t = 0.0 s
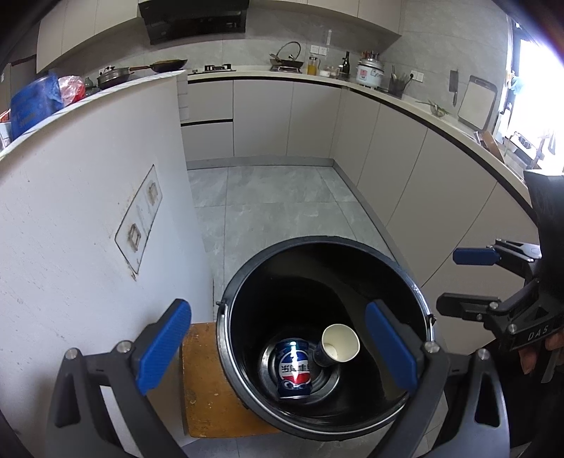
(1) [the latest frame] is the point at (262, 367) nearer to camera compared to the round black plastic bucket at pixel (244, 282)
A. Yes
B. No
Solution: B
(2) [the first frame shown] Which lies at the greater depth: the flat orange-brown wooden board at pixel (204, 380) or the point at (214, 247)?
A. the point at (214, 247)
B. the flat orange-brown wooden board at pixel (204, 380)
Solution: A
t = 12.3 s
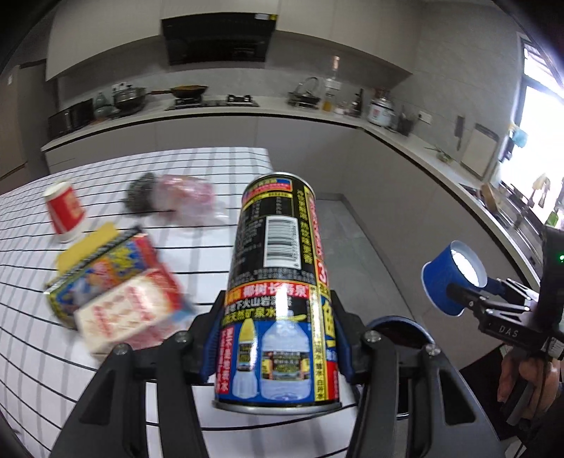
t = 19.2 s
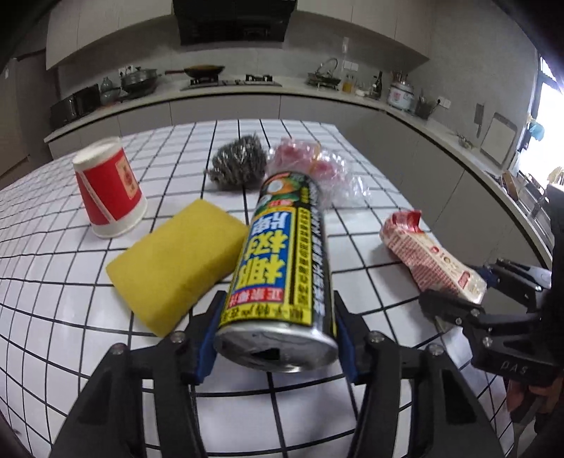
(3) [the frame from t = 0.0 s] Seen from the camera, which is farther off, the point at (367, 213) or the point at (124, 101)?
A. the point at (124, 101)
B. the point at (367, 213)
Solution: B
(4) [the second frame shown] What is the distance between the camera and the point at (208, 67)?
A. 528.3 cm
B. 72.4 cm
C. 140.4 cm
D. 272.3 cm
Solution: C
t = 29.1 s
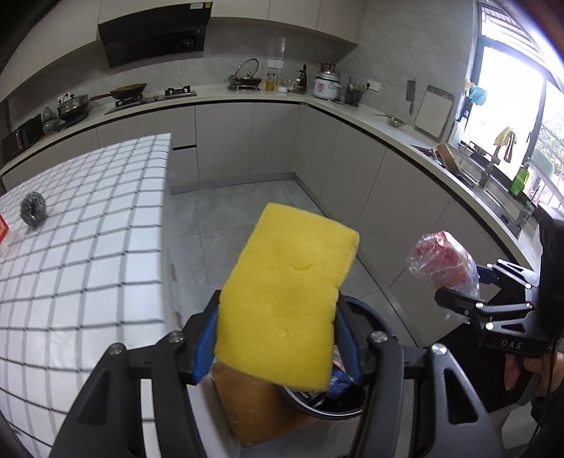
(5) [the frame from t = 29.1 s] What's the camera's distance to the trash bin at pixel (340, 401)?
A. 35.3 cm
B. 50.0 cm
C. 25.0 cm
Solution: A
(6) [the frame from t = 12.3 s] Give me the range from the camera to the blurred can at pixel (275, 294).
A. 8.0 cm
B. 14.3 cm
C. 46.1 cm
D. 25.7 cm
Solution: A
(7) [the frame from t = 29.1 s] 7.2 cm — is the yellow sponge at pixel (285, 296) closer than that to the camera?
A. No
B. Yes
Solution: A
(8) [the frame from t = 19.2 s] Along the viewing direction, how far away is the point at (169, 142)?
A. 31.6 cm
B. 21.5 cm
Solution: A
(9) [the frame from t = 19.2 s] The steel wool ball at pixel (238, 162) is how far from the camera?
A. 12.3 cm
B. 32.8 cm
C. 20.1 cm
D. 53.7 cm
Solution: C
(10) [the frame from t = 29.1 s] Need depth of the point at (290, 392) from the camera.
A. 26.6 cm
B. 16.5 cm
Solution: A
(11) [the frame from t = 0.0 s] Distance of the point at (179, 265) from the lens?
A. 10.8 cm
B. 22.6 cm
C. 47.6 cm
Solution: C
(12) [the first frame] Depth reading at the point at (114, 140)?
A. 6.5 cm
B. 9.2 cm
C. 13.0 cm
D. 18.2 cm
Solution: D
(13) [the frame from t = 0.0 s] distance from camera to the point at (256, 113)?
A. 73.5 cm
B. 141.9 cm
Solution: B
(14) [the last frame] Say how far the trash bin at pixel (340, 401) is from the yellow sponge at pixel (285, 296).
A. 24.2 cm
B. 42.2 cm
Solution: B
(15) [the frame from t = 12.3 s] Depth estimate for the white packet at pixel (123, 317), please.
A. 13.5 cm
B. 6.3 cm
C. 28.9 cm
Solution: A
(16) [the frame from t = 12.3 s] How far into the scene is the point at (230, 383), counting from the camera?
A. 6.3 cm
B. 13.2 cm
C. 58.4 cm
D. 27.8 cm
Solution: A
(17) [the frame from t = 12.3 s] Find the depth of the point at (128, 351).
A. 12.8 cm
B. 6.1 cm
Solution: B
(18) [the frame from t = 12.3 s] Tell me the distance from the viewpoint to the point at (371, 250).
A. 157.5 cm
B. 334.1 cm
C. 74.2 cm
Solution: A
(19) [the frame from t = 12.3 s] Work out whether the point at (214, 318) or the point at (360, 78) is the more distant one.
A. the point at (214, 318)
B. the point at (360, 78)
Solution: B
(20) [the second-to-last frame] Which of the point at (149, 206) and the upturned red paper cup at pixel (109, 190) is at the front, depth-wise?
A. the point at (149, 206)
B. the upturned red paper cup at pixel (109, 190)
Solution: B
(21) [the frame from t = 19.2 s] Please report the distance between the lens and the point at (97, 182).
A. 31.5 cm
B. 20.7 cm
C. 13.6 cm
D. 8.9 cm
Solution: C
